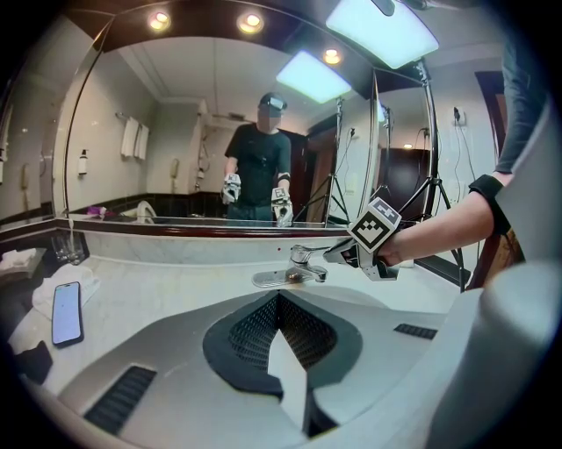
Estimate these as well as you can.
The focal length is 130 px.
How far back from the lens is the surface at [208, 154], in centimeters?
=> ~179.0 cm
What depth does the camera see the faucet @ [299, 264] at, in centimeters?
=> ~37.3 cm
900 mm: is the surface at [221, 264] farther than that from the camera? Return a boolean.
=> False
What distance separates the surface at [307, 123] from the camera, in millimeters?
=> ~1703 mm
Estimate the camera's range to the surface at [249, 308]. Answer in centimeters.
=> ~7.6 cm
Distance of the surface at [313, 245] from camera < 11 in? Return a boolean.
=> False
